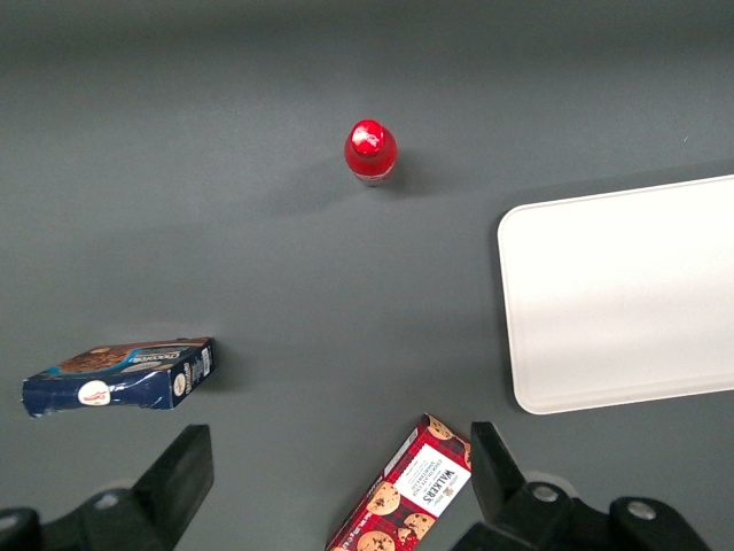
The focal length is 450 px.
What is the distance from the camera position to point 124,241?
52.3 cm

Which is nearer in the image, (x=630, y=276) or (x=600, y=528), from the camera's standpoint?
(x=600, y=528)

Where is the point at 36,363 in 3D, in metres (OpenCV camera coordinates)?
(-0.405, 0.099, 0.535)

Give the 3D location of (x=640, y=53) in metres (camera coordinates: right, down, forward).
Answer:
(0.304, -0.256, 0.497)

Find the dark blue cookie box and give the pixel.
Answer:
(120, 375)

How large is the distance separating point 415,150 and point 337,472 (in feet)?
1.330

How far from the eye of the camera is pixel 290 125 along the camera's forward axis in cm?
50.6

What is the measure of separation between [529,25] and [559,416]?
45.7 cm

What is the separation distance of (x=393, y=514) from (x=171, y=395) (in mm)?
287

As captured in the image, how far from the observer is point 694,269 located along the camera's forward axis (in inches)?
20.49

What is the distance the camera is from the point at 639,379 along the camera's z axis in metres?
0.538

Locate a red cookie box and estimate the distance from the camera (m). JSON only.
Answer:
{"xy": [407, 488], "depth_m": 0.510}

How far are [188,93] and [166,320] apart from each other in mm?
265

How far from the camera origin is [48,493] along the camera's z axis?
56.2 cm

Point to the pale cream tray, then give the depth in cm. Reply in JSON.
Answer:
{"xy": [625, 292], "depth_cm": 52.5}

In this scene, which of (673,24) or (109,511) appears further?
(673,24)

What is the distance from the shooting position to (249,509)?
1.873ft

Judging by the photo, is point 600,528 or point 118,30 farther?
point 118,30

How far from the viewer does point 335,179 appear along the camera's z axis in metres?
0.511

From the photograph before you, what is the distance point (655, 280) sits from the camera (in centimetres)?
52.4

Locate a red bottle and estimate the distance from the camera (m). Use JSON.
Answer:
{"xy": [371, 150], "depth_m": 0.391}
